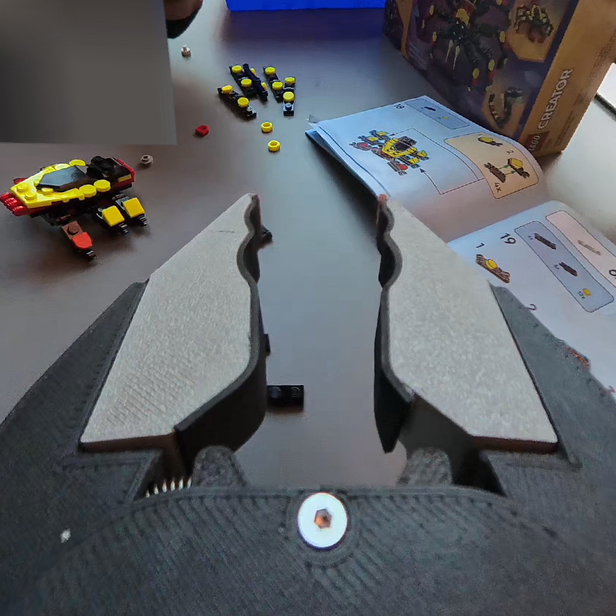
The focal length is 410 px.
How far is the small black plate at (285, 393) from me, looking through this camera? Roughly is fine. 18 cm
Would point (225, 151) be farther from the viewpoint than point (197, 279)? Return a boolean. True
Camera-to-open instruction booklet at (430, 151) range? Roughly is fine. 23 cm
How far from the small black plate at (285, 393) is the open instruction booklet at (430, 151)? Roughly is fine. 16 cm
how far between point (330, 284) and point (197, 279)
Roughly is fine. 12 cm
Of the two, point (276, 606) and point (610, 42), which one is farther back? Point (610, 42)
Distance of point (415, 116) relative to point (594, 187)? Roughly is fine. 12 cm
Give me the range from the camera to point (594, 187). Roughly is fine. 24 cm
